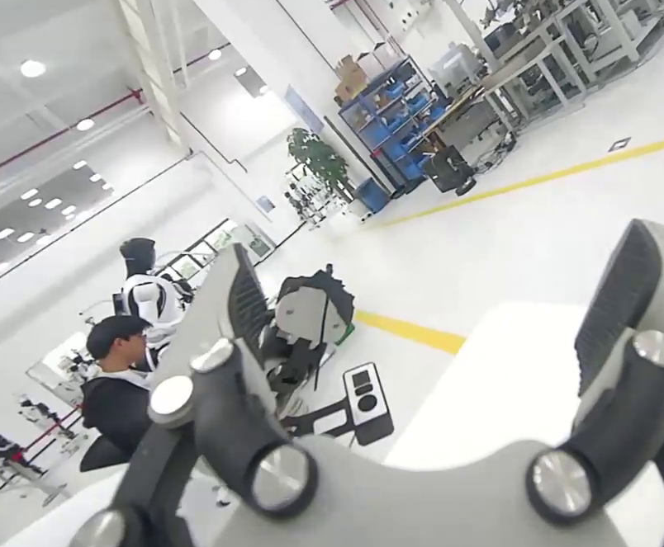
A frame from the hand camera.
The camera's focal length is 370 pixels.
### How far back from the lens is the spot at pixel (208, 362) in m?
0.09

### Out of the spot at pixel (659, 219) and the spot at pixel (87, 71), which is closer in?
spot at pixel (659, 219)

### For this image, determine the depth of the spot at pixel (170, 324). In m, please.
2.69

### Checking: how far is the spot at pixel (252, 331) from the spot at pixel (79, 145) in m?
8.04

